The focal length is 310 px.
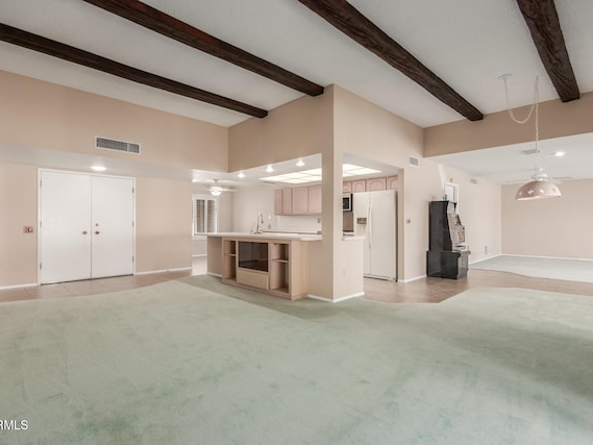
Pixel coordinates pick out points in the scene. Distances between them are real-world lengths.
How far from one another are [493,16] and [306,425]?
12.5ft

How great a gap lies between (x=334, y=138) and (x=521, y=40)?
228cm

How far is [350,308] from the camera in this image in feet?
13.5

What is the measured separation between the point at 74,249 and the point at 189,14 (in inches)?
206

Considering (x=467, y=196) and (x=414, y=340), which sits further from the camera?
(x=467, y=196)

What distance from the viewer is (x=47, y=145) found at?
14.3ft

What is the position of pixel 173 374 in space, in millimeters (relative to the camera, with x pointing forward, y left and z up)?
(2243, 889, -1097)

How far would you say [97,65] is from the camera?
3.69m

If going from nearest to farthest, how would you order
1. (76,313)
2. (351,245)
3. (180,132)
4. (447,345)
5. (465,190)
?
(447,345), (76,313), (351,245), (180,132), (465,190)

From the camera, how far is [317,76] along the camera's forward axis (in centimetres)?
426

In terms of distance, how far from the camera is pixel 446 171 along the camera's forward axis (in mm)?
7504

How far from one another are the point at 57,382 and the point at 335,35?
3.91 metres

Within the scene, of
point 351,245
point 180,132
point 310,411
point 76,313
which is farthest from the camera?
point 180,132

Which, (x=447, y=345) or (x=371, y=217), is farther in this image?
(x=371, y=217)

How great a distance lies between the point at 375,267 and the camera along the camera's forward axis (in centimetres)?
642

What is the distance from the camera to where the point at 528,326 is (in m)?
3.46

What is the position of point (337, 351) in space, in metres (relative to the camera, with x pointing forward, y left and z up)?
(2.71, -0.35, -1.11)

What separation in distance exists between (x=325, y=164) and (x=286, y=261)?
1571mm

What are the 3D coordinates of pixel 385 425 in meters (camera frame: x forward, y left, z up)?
(1.71, -0.48, -1.10)

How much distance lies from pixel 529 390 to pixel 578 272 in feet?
22.8

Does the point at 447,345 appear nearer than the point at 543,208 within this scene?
Yes

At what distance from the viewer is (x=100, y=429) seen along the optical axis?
63.6 inches

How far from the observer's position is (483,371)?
239 centimetres
